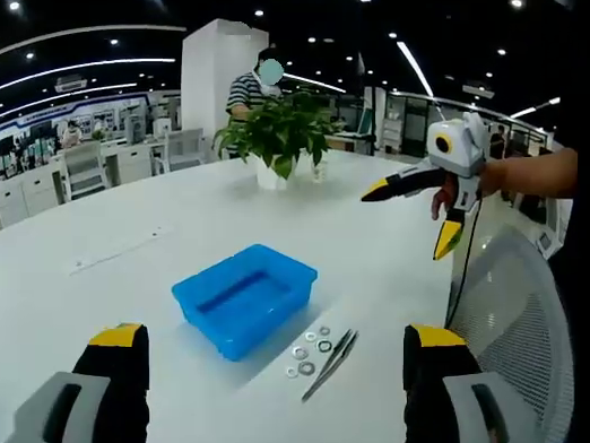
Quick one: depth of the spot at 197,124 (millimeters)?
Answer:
3142 millimeters.
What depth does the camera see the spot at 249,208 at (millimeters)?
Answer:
662 millimeters.
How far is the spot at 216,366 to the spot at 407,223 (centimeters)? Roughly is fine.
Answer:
60 centimeters.
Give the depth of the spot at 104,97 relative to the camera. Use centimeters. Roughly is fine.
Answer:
386 centimeters.
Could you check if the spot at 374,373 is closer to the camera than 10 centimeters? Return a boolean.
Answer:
False
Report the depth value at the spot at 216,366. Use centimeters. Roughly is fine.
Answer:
23 centimeters.
